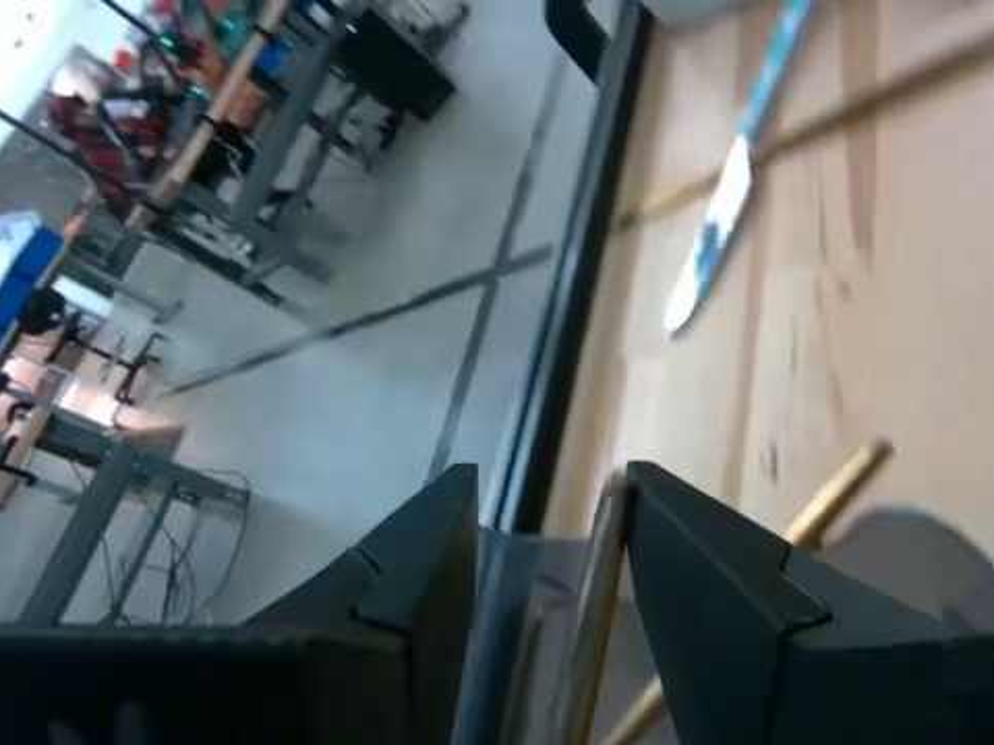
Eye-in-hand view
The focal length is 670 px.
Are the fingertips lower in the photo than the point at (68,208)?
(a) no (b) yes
b
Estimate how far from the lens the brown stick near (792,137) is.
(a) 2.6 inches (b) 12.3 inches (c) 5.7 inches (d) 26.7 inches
b
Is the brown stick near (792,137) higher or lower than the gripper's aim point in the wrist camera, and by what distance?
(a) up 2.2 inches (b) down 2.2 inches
a
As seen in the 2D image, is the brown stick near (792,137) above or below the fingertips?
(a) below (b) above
b
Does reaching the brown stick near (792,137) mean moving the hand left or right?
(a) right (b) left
a
